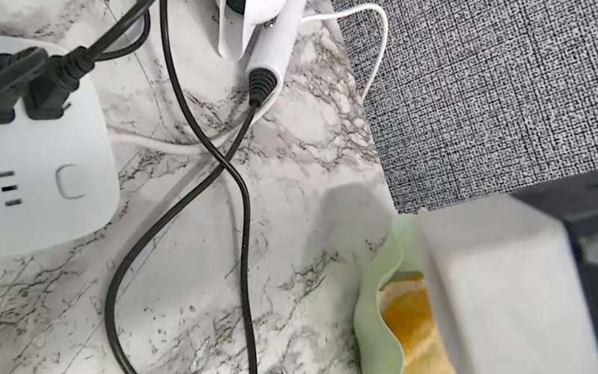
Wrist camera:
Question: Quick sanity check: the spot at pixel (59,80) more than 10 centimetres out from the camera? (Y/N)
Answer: Y

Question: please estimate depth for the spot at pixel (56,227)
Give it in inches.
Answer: 8.6 inches or so.

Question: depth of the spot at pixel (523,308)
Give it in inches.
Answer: Depth: 3.5 inches.

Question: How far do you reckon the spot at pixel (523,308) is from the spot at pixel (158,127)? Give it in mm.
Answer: 274 millimetres

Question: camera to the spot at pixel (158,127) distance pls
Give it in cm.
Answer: 32.3 centimetres.

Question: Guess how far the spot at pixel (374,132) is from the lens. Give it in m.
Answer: 0.665 metres, roughly.

